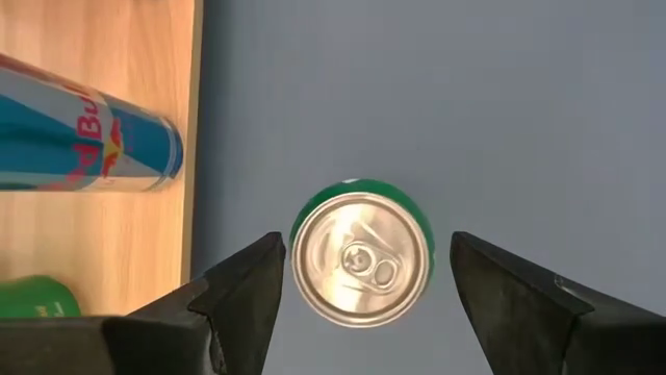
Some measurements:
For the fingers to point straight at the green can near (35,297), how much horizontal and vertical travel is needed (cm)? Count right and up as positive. [-18.6, -7.0]
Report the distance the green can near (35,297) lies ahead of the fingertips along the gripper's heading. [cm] 6.5
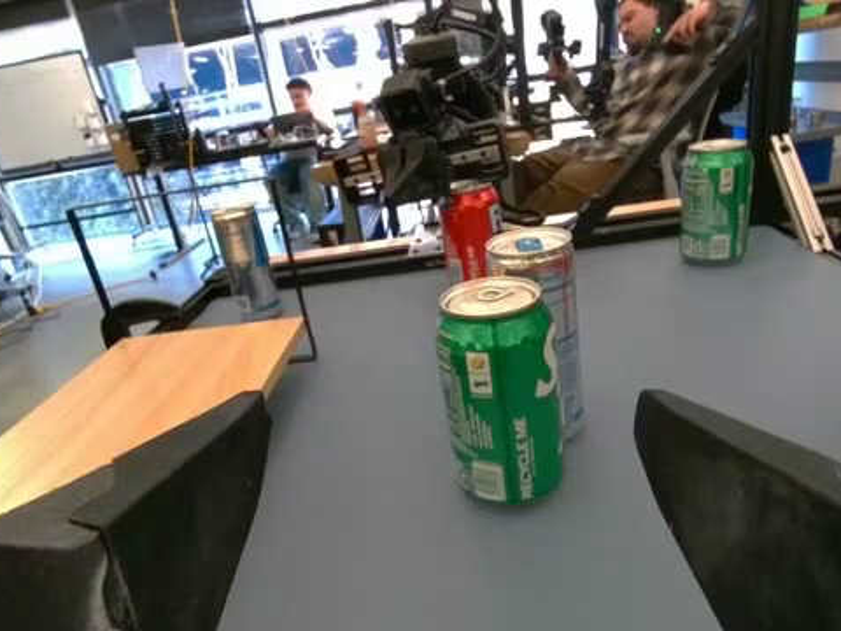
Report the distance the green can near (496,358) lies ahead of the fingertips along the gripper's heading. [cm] 16.8
